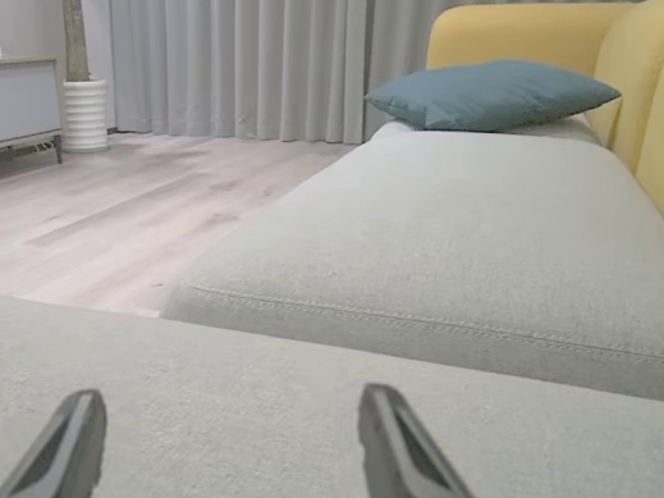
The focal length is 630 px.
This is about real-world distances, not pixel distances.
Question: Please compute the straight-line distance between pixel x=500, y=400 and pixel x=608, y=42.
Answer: Around 92.2 inches.

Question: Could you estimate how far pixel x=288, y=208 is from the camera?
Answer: Around 33.8 inches.

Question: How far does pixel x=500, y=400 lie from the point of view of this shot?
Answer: Around 14.6 inches.

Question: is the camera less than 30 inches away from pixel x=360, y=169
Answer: No.

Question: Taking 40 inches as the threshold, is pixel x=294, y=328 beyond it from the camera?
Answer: No.

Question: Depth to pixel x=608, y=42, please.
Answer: Around 95.6 inches.

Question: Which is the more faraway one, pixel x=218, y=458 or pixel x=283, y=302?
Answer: Pixel x=283, y=302.

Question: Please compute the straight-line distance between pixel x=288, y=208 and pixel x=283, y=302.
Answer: Around 10.4 inches.

